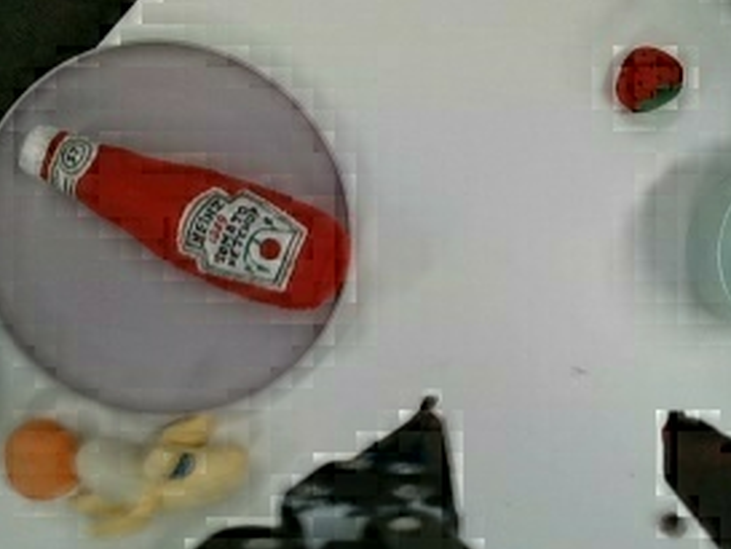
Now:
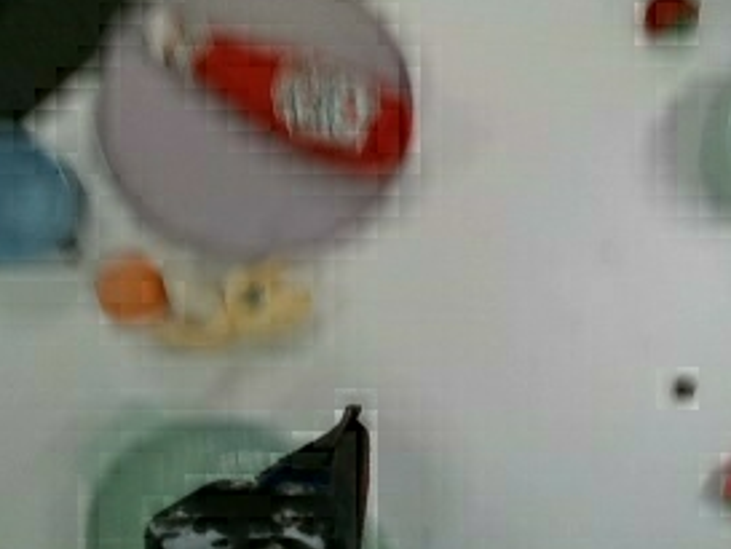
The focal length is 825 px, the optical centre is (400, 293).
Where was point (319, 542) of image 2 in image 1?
on the gripper
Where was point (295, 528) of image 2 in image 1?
on the gripper
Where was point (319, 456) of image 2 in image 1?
on the gripper
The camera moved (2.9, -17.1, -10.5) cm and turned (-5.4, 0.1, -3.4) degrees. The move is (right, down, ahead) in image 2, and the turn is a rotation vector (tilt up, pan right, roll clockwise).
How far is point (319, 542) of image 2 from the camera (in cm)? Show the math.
Same point in image 1: it moves with the camera, so can't triangulate
Estimated depth ≈ 10.7 cm
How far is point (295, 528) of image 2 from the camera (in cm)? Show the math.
Same point in image 1: it moves with the camera, so can't triangulate
Estimated depth ≈ 11.0 cm
